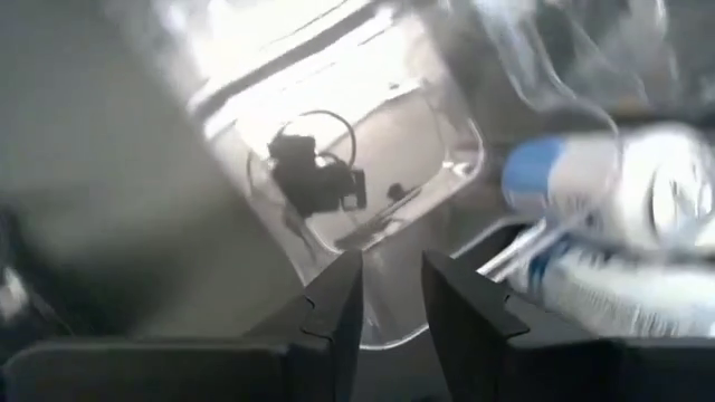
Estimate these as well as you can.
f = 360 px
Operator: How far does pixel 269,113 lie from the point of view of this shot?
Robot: 24.2 centimetres
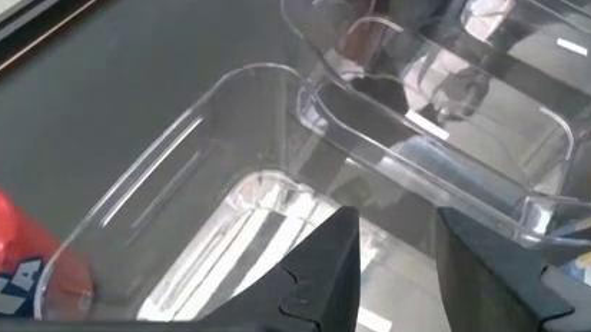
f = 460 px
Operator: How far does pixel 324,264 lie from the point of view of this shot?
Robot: 7.5 centimetres
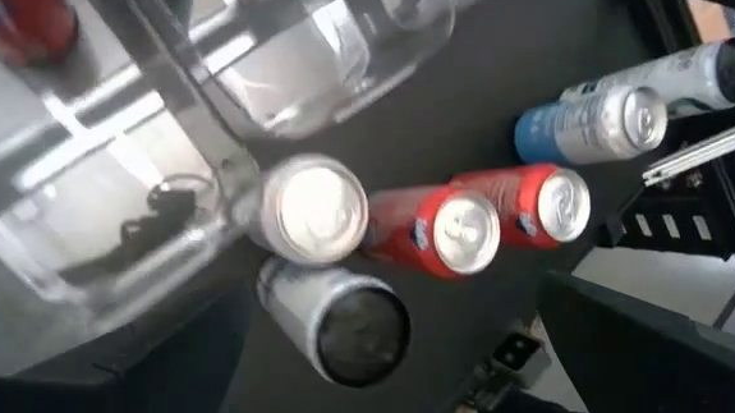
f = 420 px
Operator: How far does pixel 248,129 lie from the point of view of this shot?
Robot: 33.1 centimetres
